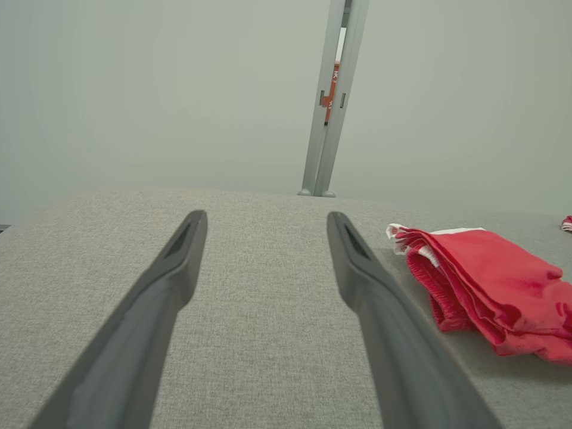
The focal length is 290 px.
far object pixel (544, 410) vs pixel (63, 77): Pixel (63, 77)
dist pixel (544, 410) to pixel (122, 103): 83 centimeters
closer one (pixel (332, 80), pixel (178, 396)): Pixel (178, 396)
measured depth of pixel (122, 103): 65 centimeters
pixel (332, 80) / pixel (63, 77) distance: 63 centimeters
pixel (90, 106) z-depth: 65 centimeters
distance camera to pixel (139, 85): 64 centimeters
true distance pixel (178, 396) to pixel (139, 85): 67 centimeters
